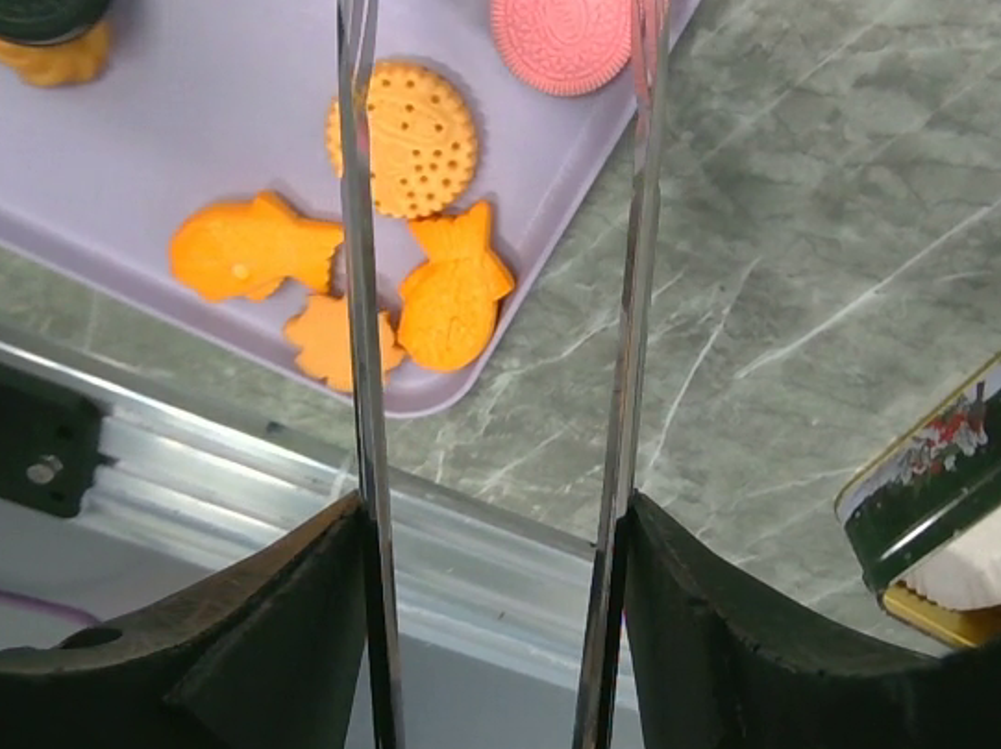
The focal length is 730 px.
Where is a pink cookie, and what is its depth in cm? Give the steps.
Pixel: (561, 24)
Opposite edges: (494, 37), (631, 37)
Size in pixels = 631 − 494 = 137 px
Real size ≈ 4.0 cm
Distance from the camera = focal length × real size / size in pixels = 730 × 4.0 / 137 = 21.3 cm
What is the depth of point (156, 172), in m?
0.248
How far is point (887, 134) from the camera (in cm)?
23.1
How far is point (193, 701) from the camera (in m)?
0.068
